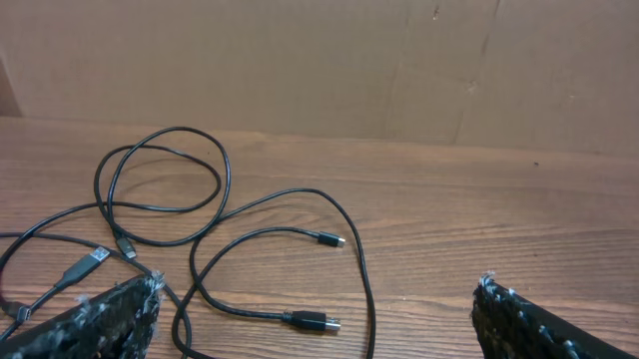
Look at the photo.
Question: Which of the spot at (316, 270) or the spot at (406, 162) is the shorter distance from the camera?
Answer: The spot at (316, 270).

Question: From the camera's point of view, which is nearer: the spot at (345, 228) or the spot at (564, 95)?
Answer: The spot at (345, 228).

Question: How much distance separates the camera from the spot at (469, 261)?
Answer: Around 35.5 cm.

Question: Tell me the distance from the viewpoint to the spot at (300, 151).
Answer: Around 56.0 cm.

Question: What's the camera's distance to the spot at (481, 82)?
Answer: Around 57.9 cm.

